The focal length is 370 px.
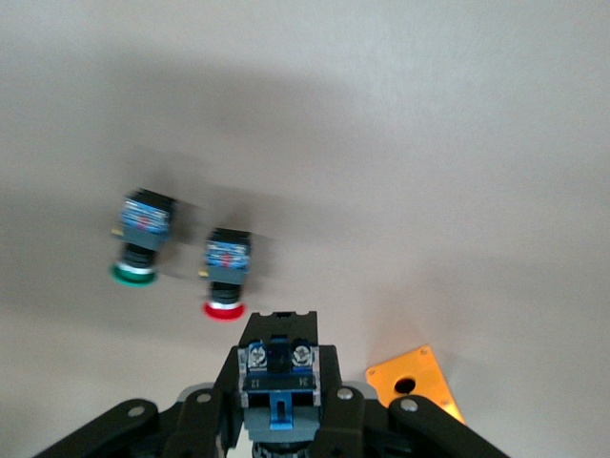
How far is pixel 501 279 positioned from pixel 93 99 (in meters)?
0.39

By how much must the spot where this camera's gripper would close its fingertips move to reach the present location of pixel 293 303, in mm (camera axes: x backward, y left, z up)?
(-201, 3, -13)

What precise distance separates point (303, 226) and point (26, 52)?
25.3 centimetres

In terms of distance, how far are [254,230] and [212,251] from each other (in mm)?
43

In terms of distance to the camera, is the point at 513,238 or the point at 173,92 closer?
the point at 173,92

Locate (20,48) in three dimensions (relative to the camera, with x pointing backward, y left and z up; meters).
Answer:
(-0.276, 0.216, 0.137)

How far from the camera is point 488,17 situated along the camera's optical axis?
0.26m

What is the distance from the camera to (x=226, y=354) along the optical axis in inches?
15.40

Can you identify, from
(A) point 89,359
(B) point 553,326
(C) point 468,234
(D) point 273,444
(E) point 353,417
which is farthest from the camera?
(A) point 89,359

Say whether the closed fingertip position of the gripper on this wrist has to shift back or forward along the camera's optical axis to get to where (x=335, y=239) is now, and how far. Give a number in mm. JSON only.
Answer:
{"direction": "forward", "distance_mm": 172}

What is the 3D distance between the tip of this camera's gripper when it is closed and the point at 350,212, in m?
0.18

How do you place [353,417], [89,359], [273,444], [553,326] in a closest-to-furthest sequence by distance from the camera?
[353,417] < [273,444] < [553,326] < [89,359]

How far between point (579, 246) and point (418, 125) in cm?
19.2

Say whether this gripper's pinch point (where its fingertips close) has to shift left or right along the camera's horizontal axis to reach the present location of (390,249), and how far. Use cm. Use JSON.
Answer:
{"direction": "right", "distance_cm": 8.7}

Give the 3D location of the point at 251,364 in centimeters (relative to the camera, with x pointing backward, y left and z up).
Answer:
(-13.4, 2.0, -4.9)

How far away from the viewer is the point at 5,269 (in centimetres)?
35.2

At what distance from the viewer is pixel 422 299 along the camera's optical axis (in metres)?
0.36

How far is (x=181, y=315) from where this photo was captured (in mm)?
372

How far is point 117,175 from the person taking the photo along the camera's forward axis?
31.5 cm

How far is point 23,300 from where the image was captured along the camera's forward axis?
36.6 centimetres

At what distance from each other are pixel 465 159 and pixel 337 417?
0.26 metres

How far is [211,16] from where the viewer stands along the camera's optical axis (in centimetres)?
26.6

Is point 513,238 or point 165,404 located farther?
point 165,404

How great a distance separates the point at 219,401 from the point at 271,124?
9.00 inches

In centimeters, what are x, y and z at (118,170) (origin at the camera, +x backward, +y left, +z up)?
(-31.3, 16.1, 5.1)

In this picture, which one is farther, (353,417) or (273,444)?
(273,444)

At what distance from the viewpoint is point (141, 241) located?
309 mm
